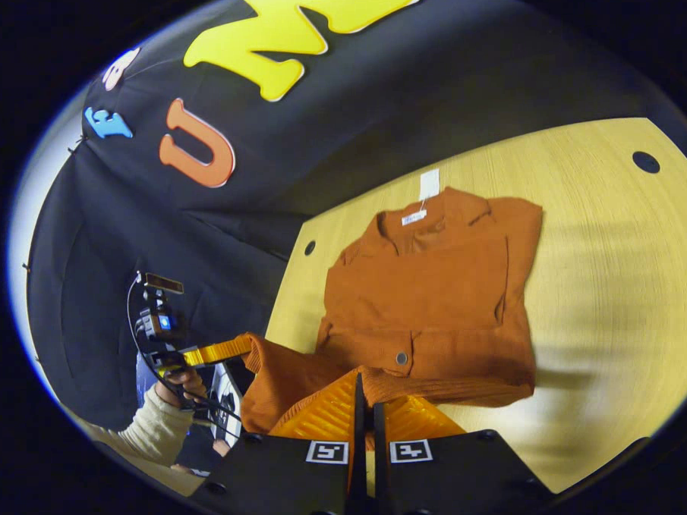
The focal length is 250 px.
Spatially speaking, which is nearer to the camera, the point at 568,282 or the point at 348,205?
the point at 568,282

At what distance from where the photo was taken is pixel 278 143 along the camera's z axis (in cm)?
45.0

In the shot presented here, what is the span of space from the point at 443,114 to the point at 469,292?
1.102 ft

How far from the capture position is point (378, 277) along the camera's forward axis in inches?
16.98

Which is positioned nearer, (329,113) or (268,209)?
(329,113)

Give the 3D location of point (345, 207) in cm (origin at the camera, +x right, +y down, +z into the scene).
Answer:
(0.5, -17.1, 71.9)

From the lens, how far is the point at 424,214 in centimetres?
43.2

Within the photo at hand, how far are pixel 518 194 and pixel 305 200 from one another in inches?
22.33

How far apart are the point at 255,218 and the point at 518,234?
80.7 centimetres

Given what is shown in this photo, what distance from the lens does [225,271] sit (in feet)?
3.253

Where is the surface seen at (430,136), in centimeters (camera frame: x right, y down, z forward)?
(15.9, -26.4, 39.2)

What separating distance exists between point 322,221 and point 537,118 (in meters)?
0.695

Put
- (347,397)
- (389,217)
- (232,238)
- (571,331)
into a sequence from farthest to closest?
(232,238), (389,217), (571,331), (347,397)

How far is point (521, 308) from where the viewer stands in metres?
0.221

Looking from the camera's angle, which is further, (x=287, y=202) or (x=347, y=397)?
(x=287, y=202)

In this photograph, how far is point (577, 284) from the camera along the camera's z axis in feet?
0.597

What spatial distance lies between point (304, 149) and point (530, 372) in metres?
0.567

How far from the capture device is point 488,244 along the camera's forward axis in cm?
29.3

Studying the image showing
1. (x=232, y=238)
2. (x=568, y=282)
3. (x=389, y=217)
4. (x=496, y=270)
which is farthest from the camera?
(x=232, y=238)

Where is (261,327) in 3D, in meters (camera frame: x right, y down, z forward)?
(-0.424, 0.395, 1.148)

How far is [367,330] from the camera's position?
15.88 inches

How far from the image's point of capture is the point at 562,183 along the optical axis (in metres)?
0.239

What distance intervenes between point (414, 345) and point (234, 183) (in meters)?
0.625
